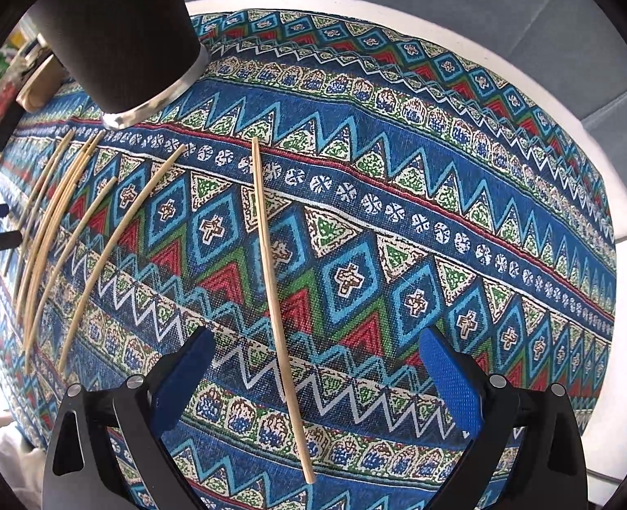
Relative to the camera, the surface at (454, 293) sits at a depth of 0.117 m.
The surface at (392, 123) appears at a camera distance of 0.139 m.
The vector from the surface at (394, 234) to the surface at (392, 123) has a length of 0.075 m.
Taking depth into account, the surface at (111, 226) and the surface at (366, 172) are 0.161 m apart.
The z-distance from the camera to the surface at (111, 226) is 0.123 m.
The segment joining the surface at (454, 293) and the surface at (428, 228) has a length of 0.037 m.
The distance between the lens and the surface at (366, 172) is 0.131 m.
